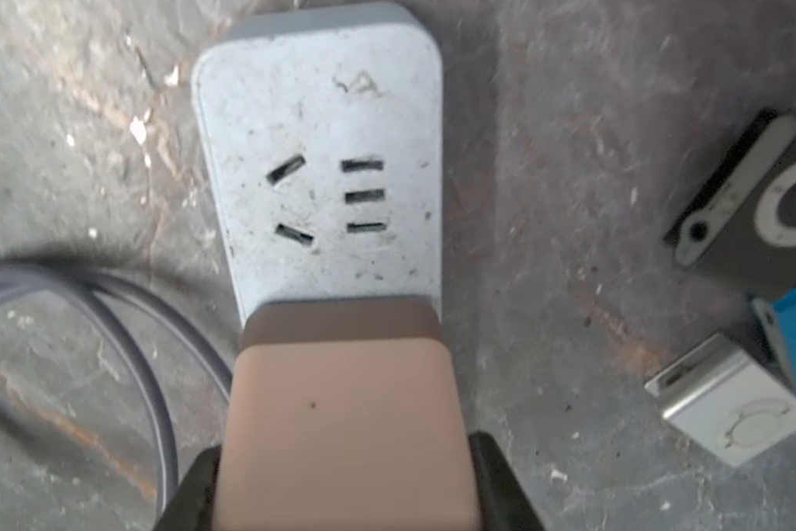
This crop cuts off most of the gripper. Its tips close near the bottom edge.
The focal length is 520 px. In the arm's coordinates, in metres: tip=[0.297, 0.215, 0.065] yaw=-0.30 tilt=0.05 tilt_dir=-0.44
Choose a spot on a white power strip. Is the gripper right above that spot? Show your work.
White power strip: pixel (321, 85)
Going straight down, the gripper lands at: (336, 490)
Error right in the image: about -0.003 m
Error up in the image: about 0.063 m
Image right, in the arm's axes = (cos(yaw), sin(yaw)) = (cos(-0.30), sin(-0.30)) = (0.955, -0.296)
Image up, in the arm's axes = (-sin(yaw), cos(yaw)) = (0.296, 0.955)
Move = error right * image right + error up * image up = -0.003 * (0.955, -0.296) + 0.063 * (0.296, 0.955) = (0.016, 0.061) m
Goal = tip + move = (0.297, 0.215) + (0.016, 0.061) = (0.313, 0.276) m
Length of the move = sqrt(0.016^2 + 0.061^2) = 0.063 m
Lined up (within 0.02 m)? 0.063 >= 0.02, so no
